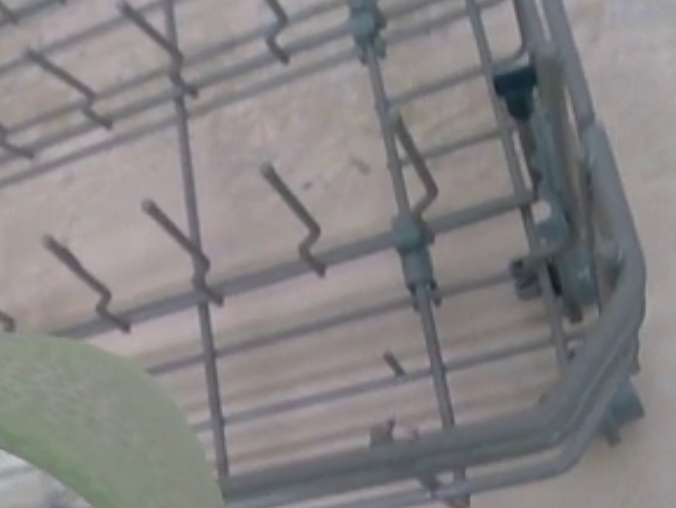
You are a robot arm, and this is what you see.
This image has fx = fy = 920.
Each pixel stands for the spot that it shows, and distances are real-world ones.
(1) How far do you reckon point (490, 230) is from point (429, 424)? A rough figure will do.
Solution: 8 centimetres
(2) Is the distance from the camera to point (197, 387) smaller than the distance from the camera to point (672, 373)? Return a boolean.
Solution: false
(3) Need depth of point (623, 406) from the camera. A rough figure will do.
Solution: 33 centimetres
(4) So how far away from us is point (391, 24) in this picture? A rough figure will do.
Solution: 45 centimetres
